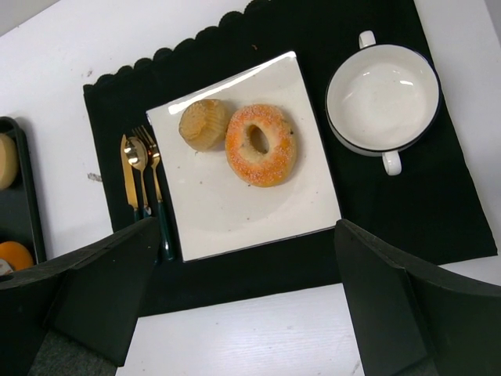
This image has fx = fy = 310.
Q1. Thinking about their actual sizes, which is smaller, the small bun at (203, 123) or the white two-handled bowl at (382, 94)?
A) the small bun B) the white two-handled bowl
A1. A) the small bun

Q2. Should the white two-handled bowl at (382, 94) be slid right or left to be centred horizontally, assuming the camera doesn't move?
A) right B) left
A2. B) left

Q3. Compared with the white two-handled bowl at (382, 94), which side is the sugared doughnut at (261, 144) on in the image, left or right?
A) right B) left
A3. B) left

